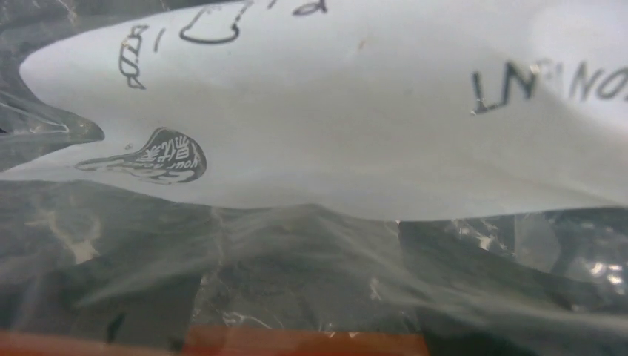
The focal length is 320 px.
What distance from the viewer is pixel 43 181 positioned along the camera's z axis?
0.502 feet

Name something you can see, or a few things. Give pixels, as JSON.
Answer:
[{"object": "printed white label", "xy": [334, 112]}]

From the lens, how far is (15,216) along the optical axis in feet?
0.502

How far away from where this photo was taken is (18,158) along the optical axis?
0.490 feet

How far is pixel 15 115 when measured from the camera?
0.147m

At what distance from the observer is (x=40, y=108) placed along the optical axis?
0.146 m

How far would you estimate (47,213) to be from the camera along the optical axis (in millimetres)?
156

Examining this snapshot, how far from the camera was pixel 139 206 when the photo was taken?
0.538ft

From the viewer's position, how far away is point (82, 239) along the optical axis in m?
0.161
